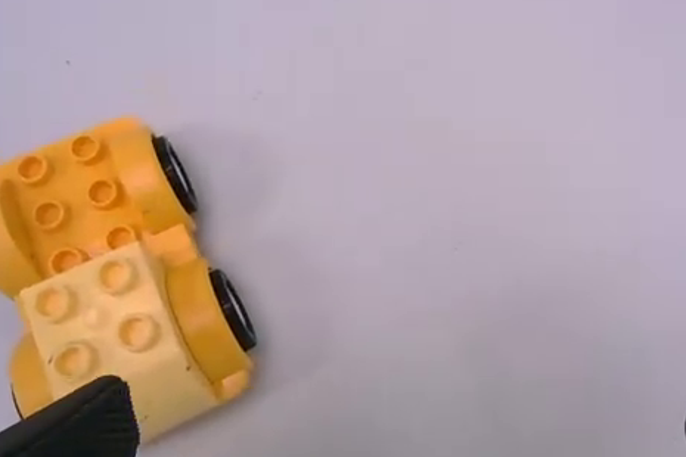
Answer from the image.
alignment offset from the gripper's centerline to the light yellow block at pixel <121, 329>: Left: 7.2 cm, down: 2.1 cm.
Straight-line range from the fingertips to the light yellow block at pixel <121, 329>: 8.8 cm.
